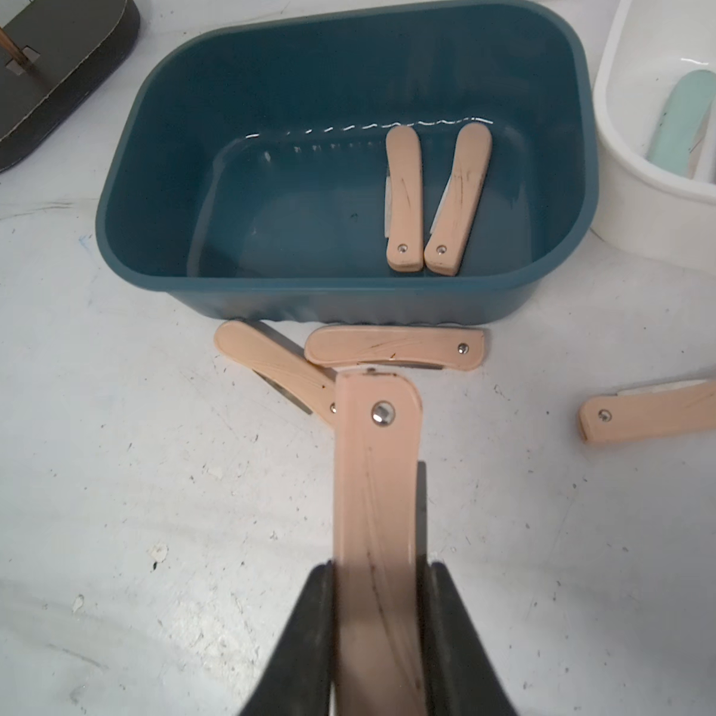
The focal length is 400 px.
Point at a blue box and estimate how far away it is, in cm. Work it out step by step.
Location: (349, 303)
Edges: (111, 162), (599, 162)
Size in the image = 599 - 111 = 488 px
Physical size ≈ 24.7 cm
Distance from the camera = focal length · physical size / size in the image = 400 · 24.7 / 488 = 20.2 cm
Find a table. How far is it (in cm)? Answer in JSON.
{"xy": [40, 465], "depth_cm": 24.1}
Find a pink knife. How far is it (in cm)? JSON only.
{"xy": [373, 471], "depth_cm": 9.4}
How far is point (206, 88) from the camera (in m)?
0.261
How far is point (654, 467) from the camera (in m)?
0.191
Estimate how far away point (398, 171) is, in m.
0.254
